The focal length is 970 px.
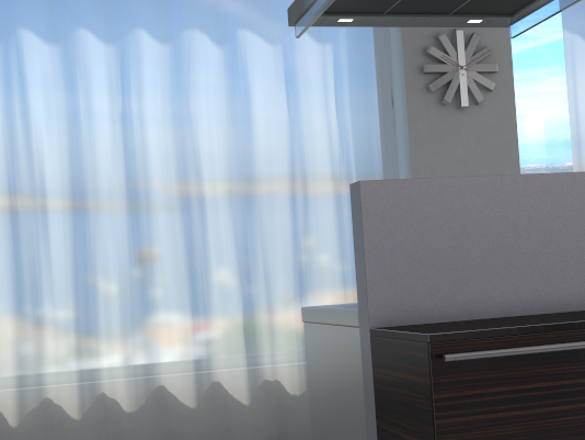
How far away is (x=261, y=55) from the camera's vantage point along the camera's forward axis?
595 cm

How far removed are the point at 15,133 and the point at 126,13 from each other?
3.13 feet

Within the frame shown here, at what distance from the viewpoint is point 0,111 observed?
18.1 ft

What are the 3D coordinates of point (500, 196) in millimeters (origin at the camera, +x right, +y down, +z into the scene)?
(653, -72, 3043)

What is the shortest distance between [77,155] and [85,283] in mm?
738

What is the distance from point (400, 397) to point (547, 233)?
0.79 m

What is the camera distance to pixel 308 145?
6.01m

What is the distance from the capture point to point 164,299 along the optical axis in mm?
5721

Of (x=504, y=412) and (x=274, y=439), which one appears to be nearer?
(x=504, y=412)

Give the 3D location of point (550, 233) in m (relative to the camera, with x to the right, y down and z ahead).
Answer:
(0.82, 0.04, 3.08)

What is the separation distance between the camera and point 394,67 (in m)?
6.24

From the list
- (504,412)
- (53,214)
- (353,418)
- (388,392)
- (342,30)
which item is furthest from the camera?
(342,30)

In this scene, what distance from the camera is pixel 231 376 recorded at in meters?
5.74

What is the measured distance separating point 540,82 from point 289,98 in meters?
1.85

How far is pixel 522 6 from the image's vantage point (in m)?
3.88

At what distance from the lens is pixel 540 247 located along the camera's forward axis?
3.06 m

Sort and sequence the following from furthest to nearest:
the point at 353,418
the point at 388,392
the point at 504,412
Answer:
the point at 353,418 → the point at 388,392 → the point at 504,412

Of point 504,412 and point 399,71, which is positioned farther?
point 399,71

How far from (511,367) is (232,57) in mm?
3773

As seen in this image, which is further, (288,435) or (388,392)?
(288,435)

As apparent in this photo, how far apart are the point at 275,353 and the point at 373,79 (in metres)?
1.80

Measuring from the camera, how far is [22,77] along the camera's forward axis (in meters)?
5.63

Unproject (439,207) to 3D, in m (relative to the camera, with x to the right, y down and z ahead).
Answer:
(0.46, -0.04, 2.99)
